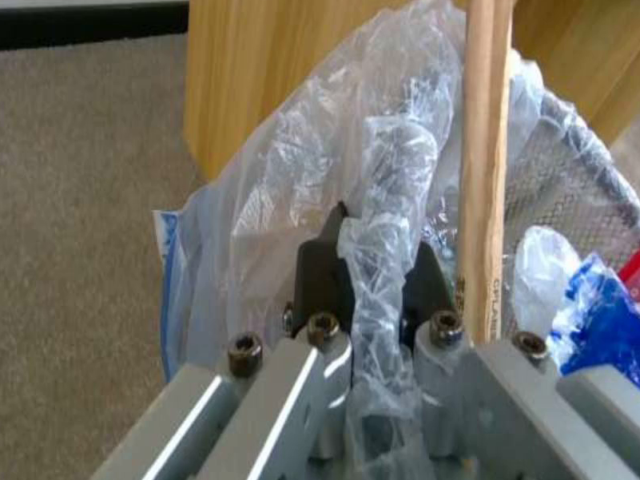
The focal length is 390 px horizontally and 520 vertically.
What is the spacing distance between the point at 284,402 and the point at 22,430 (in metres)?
0.400

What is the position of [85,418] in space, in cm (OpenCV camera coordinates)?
(-22.8, 13.0, 37.5)

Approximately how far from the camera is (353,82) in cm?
15.4

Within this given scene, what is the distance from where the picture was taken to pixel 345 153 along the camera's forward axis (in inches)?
5.77

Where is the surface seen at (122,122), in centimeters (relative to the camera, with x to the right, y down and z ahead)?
(-30.7, -13.7, 60.2)

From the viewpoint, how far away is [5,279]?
0.423 m

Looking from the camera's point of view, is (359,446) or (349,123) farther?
(349,123)

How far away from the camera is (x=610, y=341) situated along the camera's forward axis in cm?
13.5

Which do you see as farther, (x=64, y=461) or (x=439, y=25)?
(x=64, y=461)

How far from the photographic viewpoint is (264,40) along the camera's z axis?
1.415ft

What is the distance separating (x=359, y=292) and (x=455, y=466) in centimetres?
4.1

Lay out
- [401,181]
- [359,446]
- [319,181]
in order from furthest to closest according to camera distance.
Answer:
[319,181], [401,181], [359,446]

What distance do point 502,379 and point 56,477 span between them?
1.326ft

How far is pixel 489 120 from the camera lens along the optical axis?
12.6 centimetres

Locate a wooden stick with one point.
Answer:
(488,140)

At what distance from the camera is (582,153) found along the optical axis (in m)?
0.172

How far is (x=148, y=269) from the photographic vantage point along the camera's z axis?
482mm

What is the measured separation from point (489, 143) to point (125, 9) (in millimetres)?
739
